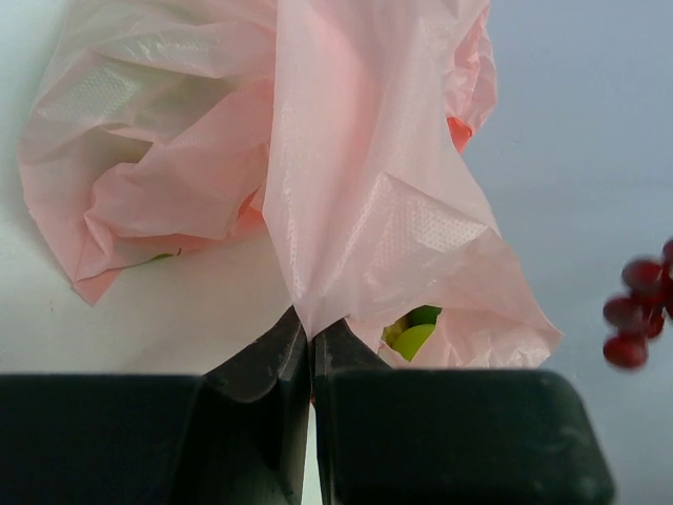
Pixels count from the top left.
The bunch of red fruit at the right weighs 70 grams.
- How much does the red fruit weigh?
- 70 grams
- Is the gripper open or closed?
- Closed, pinching something.
- Which is closer: the plastic bag at pixel (346, 179), the spot at pixel (637, 178)?
- the plastic bag at pixel (346, 179)
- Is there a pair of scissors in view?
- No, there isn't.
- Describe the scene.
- A dark gripper at the bottom of the view pinches thin, pink, see-through plastic. Green, rounded items show through an opening in the plastic. A bunch of red, grape-like fruit sits at the right edge on a pale surface.
